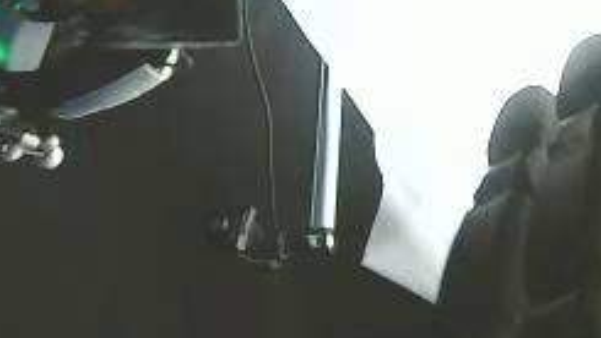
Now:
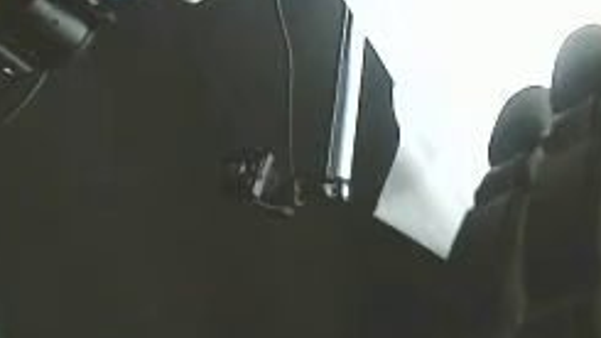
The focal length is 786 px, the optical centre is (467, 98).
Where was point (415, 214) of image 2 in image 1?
[403, 259]
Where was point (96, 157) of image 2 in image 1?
[79, 224]
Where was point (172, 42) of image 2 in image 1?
[151, 105]
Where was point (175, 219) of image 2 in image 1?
[161, 281]
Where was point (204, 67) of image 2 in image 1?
[183, 127]
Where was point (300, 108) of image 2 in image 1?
[280, 162]
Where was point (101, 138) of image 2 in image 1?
[83, 204]
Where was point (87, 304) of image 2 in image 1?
out of view
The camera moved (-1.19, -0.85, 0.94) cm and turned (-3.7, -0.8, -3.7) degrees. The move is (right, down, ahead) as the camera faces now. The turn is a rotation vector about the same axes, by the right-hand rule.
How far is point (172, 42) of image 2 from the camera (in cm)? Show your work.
Same point in image 1: (151, 105)
Lens distortion: small
Without the rotation = (151, 105) rotated by (3.7, 0.8, 3.7) degrees = (165, 34)
Disparity in y = 34 - 42 = -8 px, too small to triangulate
Depth by eye ~ 74.5 cm
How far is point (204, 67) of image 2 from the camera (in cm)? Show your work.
Same point in image 1: (183, 127)
Lens distortion: small
Without the rotation = (183, 127) rotated by (3.7, 0.8, 3.7) degrees = (196, 58)
Disparity in y = 58 - 67 = -9 px, too small to triangulate
Depth by eye ~ 74.8 cm
